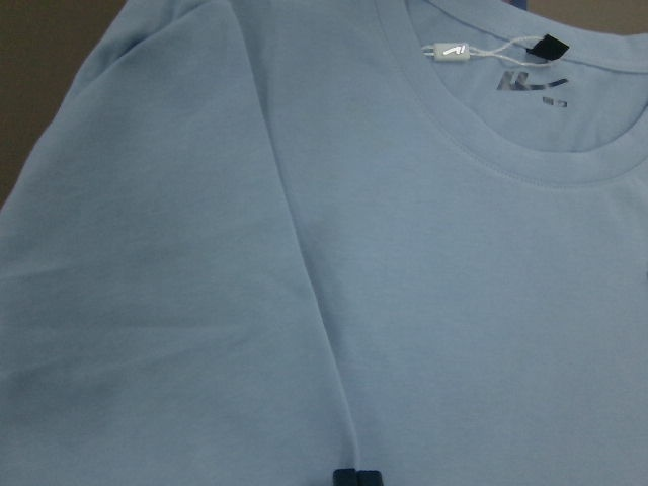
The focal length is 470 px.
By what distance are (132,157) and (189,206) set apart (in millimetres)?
30

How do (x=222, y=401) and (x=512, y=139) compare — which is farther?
(x=512, y=139)

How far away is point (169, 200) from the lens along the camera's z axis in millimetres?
189

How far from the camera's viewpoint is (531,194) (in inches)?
9.06

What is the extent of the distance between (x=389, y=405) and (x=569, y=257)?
0.378 ft

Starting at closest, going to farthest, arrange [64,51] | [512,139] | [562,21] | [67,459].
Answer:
[67,459]
[64,51]
[512,139]
[562,21]

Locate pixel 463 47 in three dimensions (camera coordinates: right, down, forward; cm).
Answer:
(7.1, -10.1, 24.0)

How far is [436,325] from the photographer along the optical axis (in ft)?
0.667

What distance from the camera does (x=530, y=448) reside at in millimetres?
200

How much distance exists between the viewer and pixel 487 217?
222 millimetres

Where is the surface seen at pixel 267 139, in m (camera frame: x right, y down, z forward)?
(-0.025, -0.046, 0.205)

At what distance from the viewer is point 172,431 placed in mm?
170

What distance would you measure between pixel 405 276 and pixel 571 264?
86 mm

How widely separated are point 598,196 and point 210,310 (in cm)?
19.8

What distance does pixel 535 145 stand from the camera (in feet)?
0.780

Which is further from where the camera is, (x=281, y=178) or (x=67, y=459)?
(x=281, y=178)

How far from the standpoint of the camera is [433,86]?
231 millimetres

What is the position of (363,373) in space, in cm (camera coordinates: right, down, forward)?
(1.6, 5.2, 19.1)

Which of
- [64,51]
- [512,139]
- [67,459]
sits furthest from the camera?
[512,139]

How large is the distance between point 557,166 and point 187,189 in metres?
0.180

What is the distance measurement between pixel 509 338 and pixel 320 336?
87 millimetres

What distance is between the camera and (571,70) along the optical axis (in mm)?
254

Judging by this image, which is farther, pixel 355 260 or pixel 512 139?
pixel 512 139
